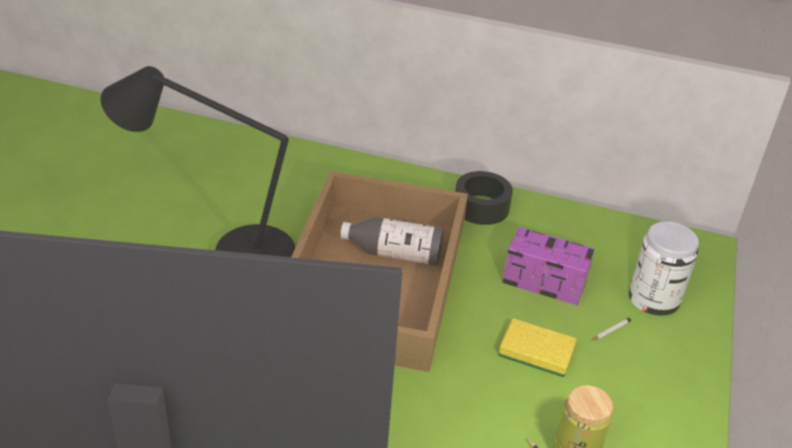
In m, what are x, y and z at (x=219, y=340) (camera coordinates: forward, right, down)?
(1.005, -0.188, 0.124)

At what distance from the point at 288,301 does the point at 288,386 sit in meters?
0.13

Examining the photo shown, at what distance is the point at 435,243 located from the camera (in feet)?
5.34

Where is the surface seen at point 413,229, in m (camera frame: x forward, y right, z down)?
(1.641, 0.030, 0.009)

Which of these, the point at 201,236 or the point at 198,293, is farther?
the point at 201,236

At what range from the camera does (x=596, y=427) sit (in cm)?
127.7

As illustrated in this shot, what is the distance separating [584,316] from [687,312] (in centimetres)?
18.5

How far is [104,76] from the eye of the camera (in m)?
2.17

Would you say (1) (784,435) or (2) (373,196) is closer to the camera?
(2) (373,196)

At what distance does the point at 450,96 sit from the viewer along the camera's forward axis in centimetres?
192.1

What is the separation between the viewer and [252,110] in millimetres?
2098

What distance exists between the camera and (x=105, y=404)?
1.09 meters

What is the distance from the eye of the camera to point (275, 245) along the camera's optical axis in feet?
5.47

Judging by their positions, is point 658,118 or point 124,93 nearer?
point 124,93

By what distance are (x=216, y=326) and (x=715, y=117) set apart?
3.783 feet

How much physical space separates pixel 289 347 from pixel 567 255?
2.365 feet

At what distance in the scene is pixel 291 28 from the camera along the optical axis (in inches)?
76.39
